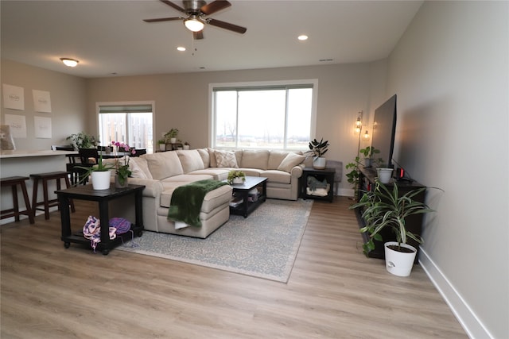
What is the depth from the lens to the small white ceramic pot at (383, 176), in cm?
254.2
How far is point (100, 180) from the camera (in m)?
2.61
